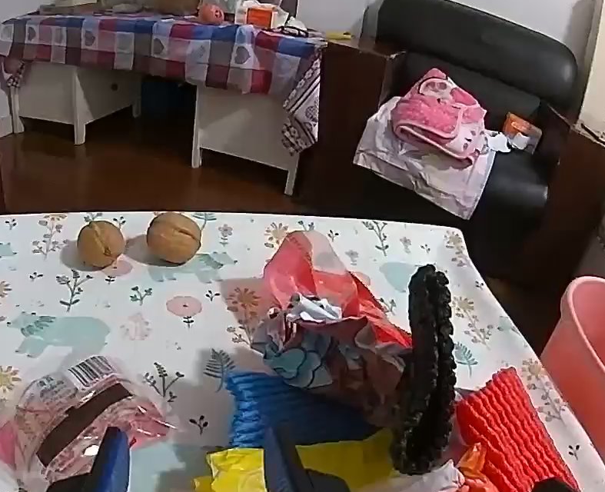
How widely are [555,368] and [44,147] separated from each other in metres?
1.867

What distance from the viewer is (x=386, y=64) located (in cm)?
124.7

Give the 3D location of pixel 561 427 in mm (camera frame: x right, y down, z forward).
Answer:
(183, 111, 272)

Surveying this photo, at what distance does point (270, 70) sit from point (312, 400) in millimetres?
1312

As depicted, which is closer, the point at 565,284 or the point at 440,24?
the point at 565,284

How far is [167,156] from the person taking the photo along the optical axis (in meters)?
1.724

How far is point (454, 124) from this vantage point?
1.256 meters

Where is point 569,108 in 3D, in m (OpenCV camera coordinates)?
(1.051, -0.560, 1.577)

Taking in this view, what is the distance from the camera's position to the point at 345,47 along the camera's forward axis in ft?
4.129

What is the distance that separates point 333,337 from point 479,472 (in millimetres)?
100

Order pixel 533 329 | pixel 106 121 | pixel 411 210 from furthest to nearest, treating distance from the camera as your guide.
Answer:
pixel 106 121 → pixel 411 210 → pixel 533 329

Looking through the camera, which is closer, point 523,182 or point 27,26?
point 523,182

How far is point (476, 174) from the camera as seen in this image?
1.242 metres

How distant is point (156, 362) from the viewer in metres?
0.253

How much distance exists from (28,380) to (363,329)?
0.588 ft

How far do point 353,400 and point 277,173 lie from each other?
1.540m

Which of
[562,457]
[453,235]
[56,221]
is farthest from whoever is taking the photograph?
[453,235]

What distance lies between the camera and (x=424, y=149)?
4.156ft

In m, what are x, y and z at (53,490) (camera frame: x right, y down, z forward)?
(-0.048, 0.048, 0.075)

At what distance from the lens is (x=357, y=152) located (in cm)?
133.2

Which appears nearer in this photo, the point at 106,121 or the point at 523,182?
the point at 523,182

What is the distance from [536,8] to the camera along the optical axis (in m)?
1.598

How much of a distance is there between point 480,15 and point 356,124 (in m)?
0.817
